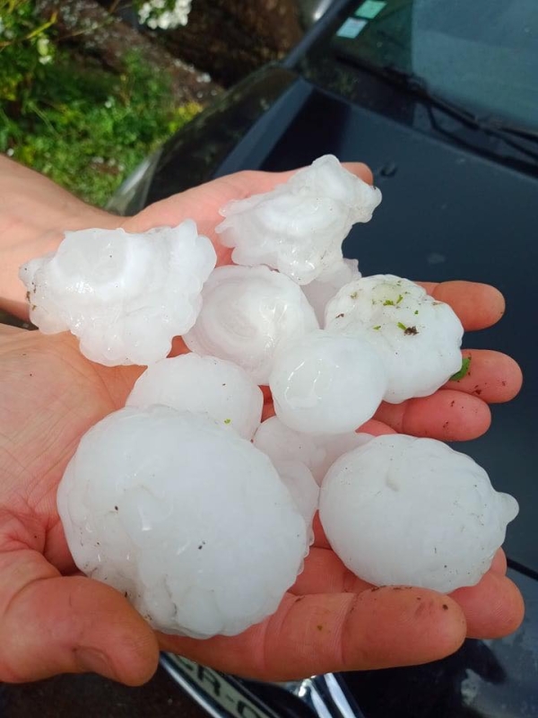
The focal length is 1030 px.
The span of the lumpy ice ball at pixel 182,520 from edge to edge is 0.058 meters.
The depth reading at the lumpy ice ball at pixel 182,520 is 0.236 meters.
